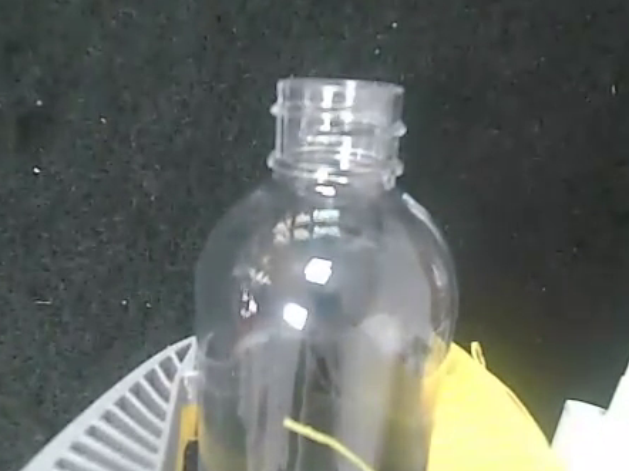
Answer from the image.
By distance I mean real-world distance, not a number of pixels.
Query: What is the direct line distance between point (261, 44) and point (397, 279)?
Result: 7.3 centimetres.
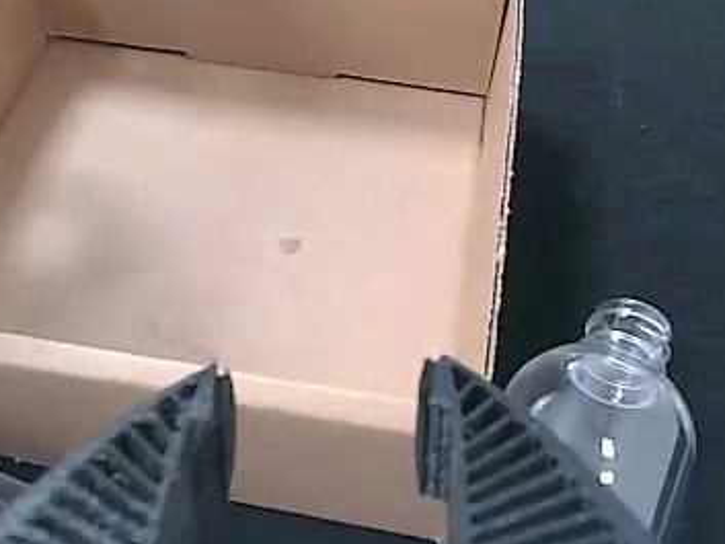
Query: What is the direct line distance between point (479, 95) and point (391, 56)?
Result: 3.0 centimetres.
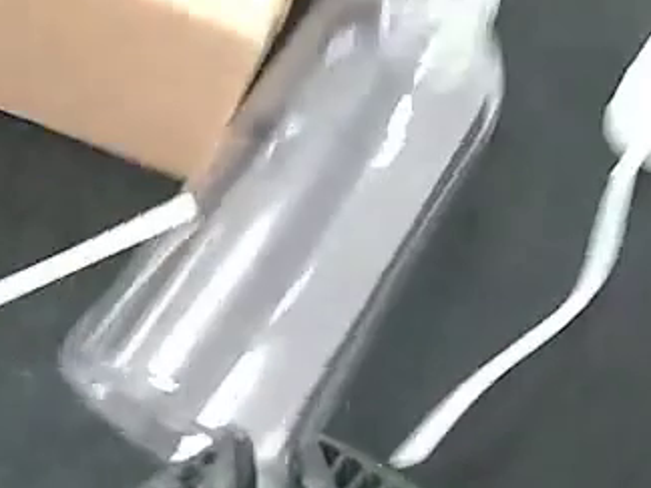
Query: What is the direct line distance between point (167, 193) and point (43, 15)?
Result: 4.8 centimetres.
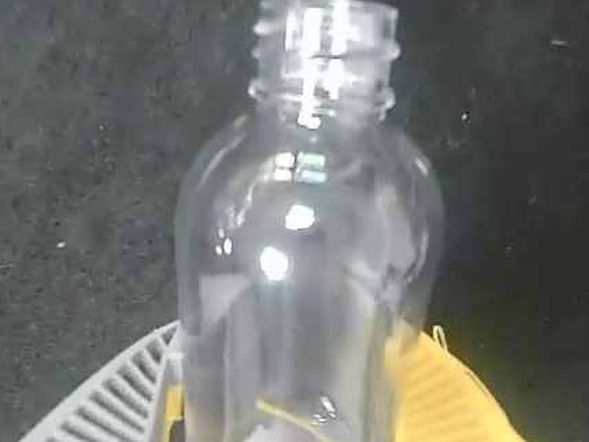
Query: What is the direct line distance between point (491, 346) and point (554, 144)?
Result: 4.6 centimetres.
